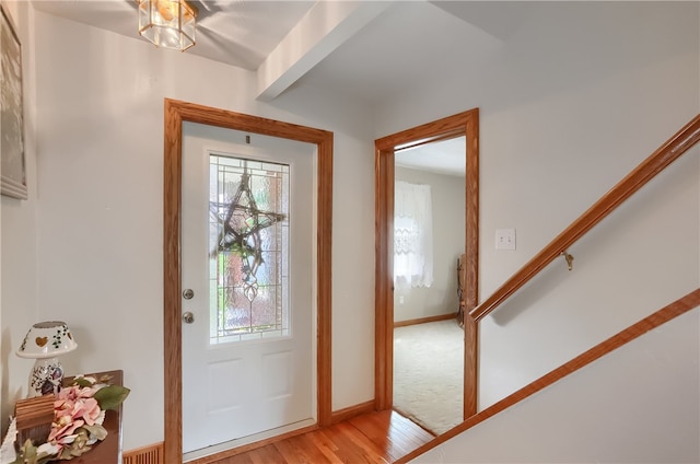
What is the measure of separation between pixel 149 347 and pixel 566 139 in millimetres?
2374

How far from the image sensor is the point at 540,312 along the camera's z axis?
1629 millimetres

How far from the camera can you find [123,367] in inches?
69.3

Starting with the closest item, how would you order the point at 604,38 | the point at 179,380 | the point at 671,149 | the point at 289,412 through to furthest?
1. the point at 671,149
2. the point at 604,38
3. the point at 179,380
4. the point at 289,412

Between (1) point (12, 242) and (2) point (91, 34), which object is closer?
(1) point (12, 242)

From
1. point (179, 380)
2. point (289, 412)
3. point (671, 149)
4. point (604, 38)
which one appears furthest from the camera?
point (289, 412)

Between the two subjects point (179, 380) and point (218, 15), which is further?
point (179, 380)

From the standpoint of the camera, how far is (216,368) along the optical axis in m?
2.07

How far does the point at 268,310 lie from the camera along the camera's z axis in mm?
2258

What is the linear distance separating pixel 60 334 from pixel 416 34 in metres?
2.08

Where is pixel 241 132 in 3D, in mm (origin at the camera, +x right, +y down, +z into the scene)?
(-696, -633, 2139)

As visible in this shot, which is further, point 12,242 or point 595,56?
point 595,56

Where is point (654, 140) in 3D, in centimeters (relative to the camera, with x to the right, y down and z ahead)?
(120, -36, 131)

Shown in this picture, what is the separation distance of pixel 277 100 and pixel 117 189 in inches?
42.5

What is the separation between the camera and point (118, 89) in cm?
175

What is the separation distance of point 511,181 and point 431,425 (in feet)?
5.75

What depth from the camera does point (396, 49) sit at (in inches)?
74.2

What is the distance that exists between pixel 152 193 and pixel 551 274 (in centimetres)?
210

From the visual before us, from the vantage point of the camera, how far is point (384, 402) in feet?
8.55

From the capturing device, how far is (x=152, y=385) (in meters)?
1.83

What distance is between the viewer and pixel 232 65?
6.69 ft

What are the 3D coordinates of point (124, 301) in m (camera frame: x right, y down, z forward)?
(-1.20, 0.37, 1.77)

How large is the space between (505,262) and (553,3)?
4.14 ft
